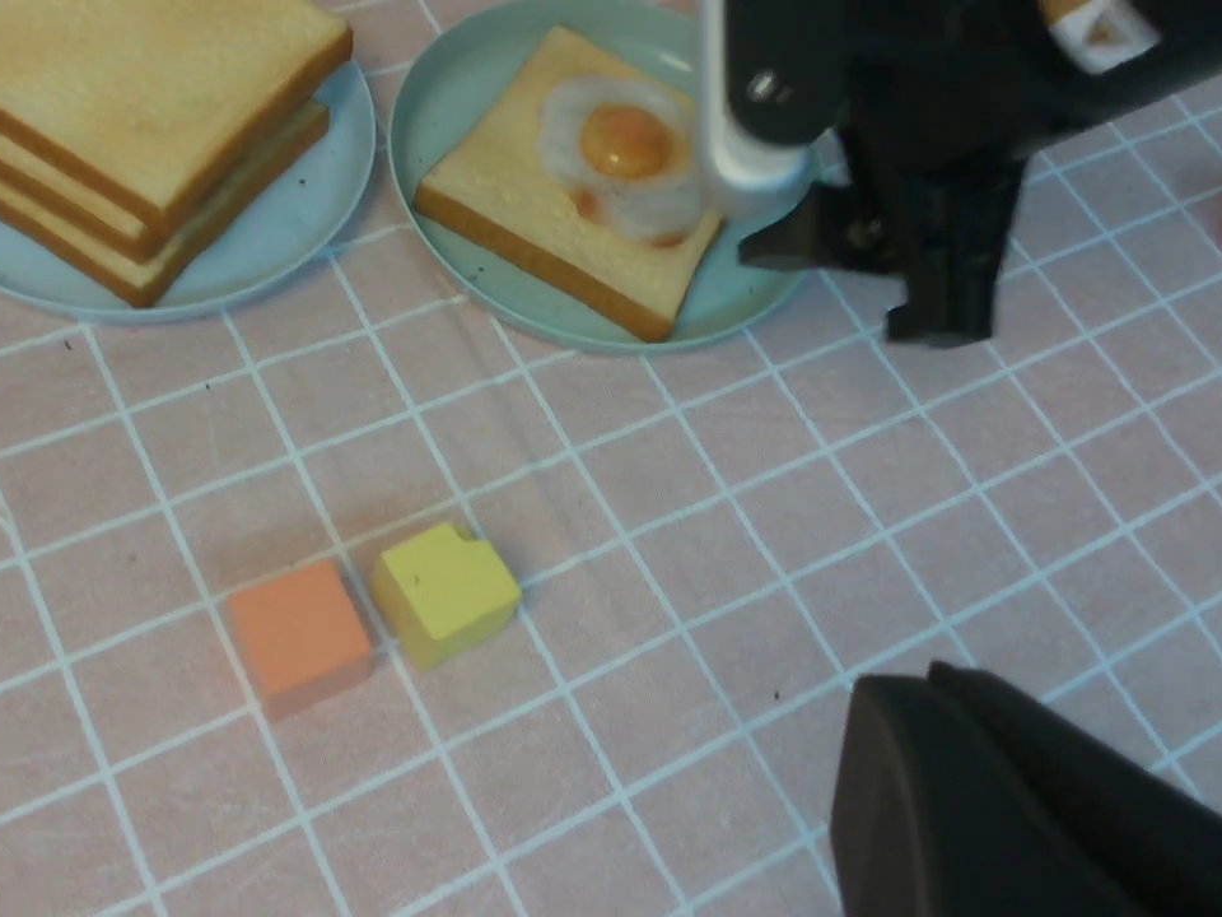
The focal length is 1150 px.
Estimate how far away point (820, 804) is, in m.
0.418
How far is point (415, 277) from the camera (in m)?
0.492
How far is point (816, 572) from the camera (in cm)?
46.8
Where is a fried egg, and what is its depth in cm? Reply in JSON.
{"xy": [615, 129], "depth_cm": 49.1}
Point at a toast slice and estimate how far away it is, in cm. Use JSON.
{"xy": [140, 282], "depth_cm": 42.9}
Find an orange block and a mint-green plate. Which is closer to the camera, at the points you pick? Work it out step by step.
Orange block: at (293, 615), depth ≈ 36.9 cm
Mint-green plate: at (462, 71), depth ≈ 52.9 cm
Comparison: 36.9 < 52.9
Answer: orange block
